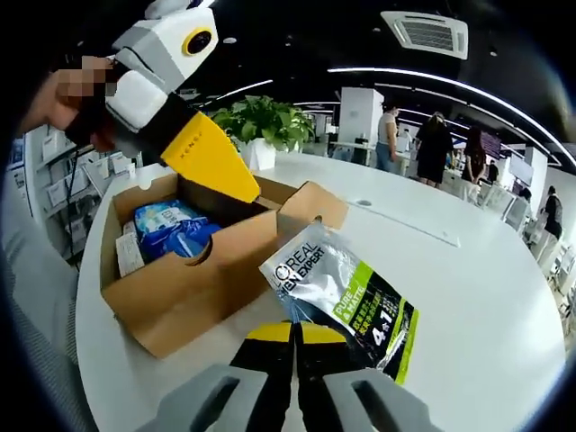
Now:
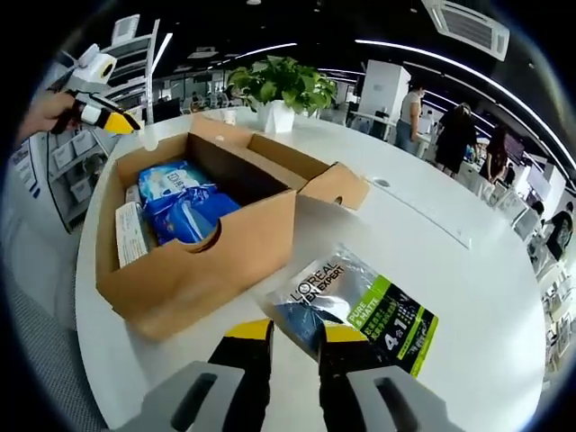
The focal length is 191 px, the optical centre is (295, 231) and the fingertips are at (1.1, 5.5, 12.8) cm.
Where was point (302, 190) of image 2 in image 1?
[281, 209]
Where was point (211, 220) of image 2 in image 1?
[203, 243]
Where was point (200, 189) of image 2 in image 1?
[193, 222]
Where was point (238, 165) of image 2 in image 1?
[224, 199]
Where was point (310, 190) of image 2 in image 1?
[289, 209]
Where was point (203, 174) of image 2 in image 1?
[194, 209]
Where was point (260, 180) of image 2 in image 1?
[245, 209]
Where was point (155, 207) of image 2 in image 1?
[152, 238]
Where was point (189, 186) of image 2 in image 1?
[182, 219]
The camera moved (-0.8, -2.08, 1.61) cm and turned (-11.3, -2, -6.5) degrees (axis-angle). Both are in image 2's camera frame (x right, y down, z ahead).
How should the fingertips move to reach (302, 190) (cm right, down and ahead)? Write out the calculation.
Match in image 1: (281, 209)
Lens distortion: small
Corrected for the turn = (281, 209) rotated by (11.3, 2, 6.5) degrees = (292, 168)
Shift in y = 168 − 190 = -22 px
Pixels from centre = 168 − 231 = -63 px
Depth = (focal length × move down − pixels from centre × move ahead) ÷ shift = (191 × (-2.08) − (-63) × 1.61) ÷ (-22) = (-397.28 − (-101.43)) ÷ (-22) = -295.85 ÷ (-22) = 13.4 cm
Right of the camera = (x − centre x) × depth ÷ focal length = (302 − 295) × 13.4 ÷ 191 = 0.5 cm
Down from the camera = (y − centre y) × depth ÷ focal length = (190 − 231) × 13.4 ÷ 191 = -2.9 cm
Offset = (right, down, depth) − fingertips = (0.5, -2.9, 13.4) − (1.1, 5.5, 12.8) = (-0.6, -8.4, 0.6) cm
Between the fingers? no
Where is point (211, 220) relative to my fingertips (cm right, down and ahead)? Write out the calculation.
Match in image 1: (203, 243)
Lens distortion: too large to triangulate
Depth ≈ 16.3 cm
Right of the camera ≈ -7.7 cm
Down from the camera ≈ -1.1 cm
Offset = (right, down, depth) − fingertips = (-7.7, -1.1, 16.3) − (1.1, 5.5, 12.8) = (-8.8, -6.6, 3.5) cm
Between the fingers? no
